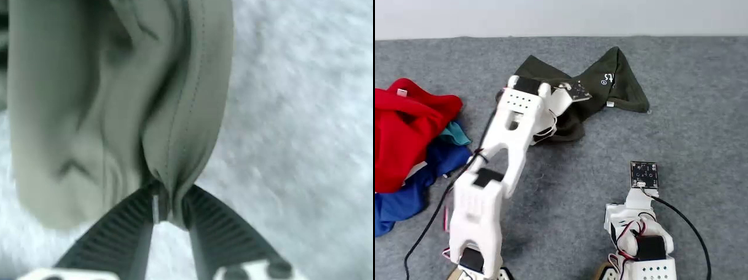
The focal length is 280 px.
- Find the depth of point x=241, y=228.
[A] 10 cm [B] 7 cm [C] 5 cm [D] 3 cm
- [A] 10 cm
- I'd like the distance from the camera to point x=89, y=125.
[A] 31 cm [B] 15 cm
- [B] 15 cm
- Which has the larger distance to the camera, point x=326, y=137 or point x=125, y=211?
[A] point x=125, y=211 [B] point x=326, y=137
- [B] point x=326, y=137
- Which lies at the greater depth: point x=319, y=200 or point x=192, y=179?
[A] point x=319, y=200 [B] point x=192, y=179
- [A] point x=319, y=200
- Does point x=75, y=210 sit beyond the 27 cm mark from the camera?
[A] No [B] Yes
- [A] No
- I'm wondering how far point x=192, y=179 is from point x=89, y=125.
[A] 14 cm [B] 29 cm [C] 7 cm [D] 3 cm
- [C] 7 cm
